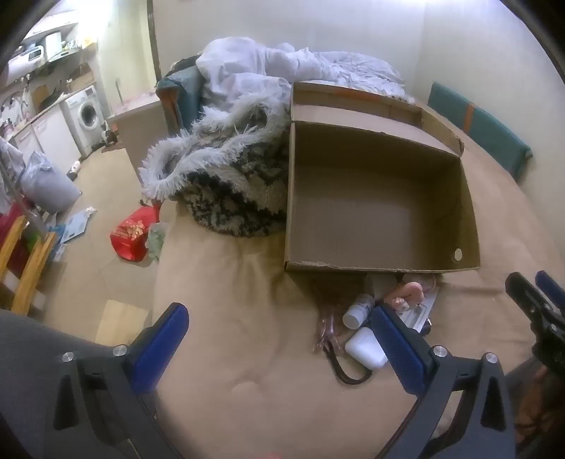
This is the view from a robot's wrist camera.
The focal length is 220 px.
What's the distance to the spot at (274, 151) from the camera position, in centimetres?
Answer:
About 33.0cm
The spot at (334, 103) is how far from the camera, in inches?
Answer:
About 14.4in
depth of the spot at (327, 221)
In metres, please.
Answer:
About 0.326m
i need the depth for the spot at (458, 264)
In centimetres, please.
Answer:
About 26.0cm
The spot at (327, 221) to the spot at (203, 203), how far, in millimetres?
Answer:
About 199mm
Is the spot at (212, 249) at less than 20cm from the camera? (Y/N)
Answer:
N
